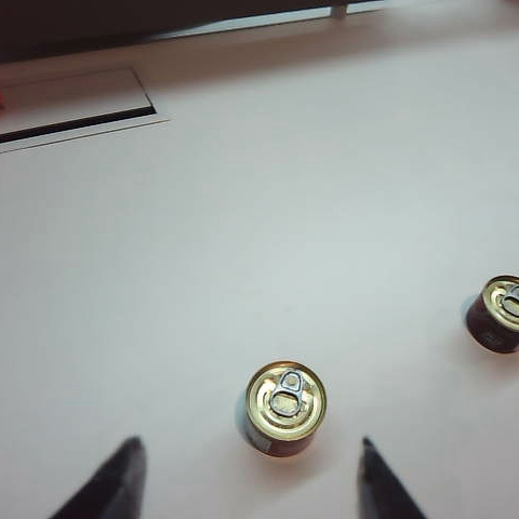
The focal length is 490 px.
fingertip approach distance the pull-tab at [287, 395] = 174 millimeters
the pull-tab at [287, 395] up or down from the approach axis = down
